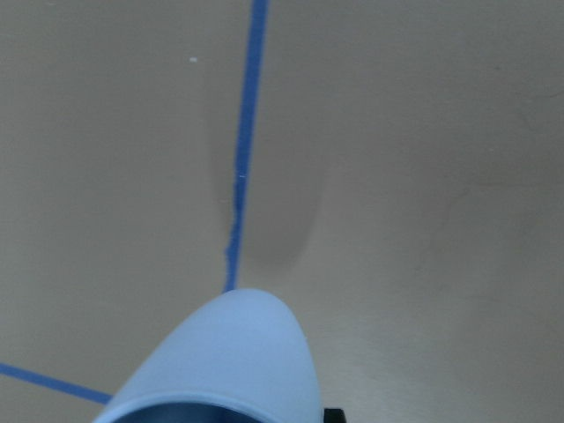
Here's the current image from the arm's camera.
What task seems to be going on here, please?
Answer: The gripper may be holding or moving a rounded object over a marked surface, though the exact task isn't clear.
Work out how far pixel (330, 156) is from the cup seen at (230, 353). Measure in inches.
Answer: ~6.0 inches.
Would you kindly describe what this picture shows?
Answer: A smooth, light blue rounded object sits at the bottom edge in front of a plain greyish-brown surface marked with darker blue lines.
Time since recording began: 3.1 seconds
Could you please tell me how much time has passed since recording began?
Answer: It has been 3.1 seconds since recording began.
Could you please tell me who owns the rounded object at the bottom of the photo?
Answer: The photo can't show that.
